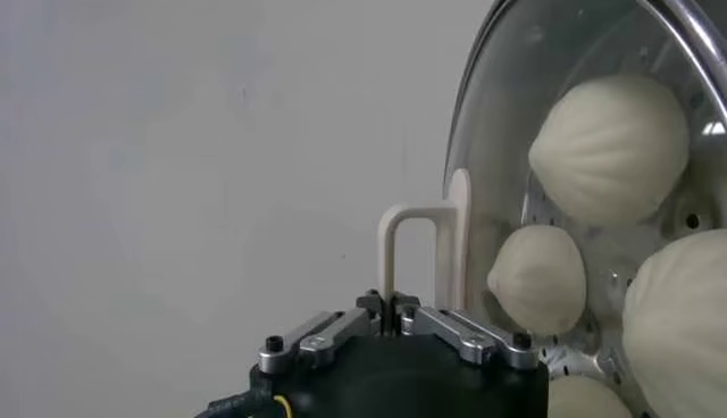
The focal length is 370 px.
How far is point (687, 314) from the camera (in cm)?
11.8
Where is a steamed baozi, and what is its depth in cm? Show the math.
Location: (609, 150)
Edge pixels: (573, 217), (651, 80)
Apparent size = sqrt((651 - 573)^2 + (217 - 80)^2) = 158 px
Physical size: about 7.2 cm
Depth = focal length * physical size / apparent size = 370 * 7.2 / 158 = 16.9 cm
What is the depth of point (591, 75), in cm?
22.3
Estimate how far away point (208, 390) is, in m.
0.571
